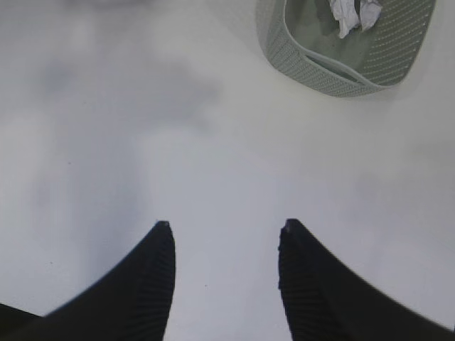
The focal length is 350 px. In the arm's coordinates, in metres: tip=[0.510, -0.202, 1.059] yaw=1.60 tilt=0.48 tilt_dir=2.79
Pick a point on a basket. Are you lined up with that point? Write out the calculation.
Basket: pixel (334, 67)
Going straight down, the gripper lands at: (174, 183)
Error right in the image ≈ 0.155 m
Error up in the image ≈ 0.118 m
Image right, in the arm's axes = (cos(yaw), sin(yaw)) = (cos(1.60), sin(1.60)) = (-0.029, 1.000)
Image up, in the arm's axes = (-sin(yaw), cos(yaw)) = (-1.000, -0.029)
Move = error right · image right + error up · image up = 0.155 · (-0.029, 1.000) + 0.118 · (-1.000, -0.029) = (-0.122, 0.152) m
New position = tip + move = (0.510, -0.202) + (-0.122, 0.152) = (0.388, -0.050) m
Length of the move = √((-0.122)² + 0.152²) = 0.195 m
Lined up (within 0.02 m)? 0.195 ≥ 0.02, so no
